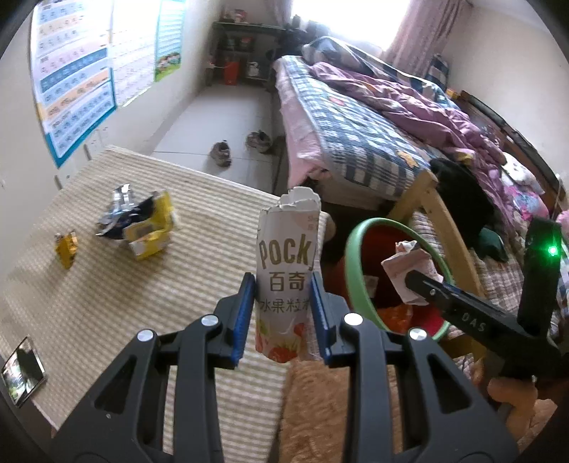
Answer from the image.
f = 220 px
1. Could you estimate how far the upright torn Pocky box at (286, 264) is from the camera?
About 4.3 inches from the camera.
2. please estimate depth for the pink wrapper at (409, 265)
7.2 inches.
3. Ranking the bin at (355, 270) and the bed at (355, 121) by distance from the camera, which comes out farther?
The bed sits farther back.
